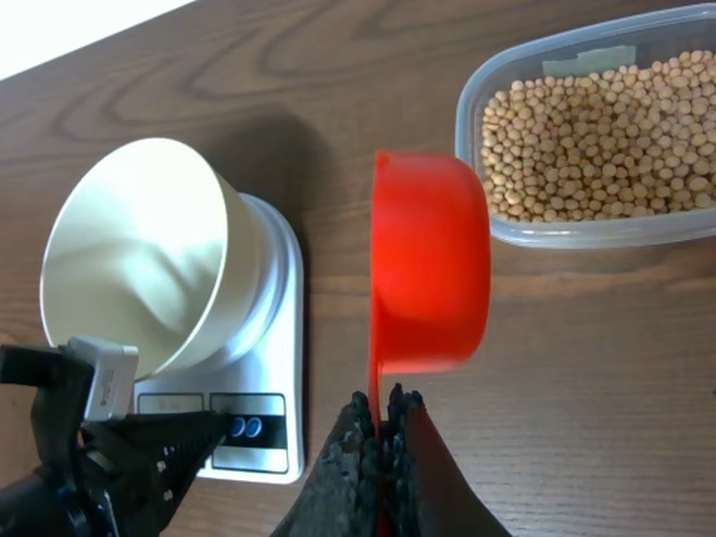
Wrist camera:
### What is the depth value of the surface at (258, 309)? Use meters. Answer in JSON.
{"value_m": 0.342}

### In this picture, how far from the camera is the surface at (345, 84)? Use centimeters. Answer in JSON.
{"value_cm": 40.5}

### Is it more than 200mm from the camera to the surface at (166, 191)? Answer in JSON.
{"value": true}

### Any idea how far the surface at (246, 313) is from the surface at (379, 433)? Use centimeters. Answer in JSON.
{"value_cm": 25.7}

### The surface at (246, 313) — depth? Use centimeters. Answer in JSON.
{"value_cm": 33.1}

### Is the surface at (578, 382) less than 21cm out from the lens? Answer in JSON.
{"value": false}

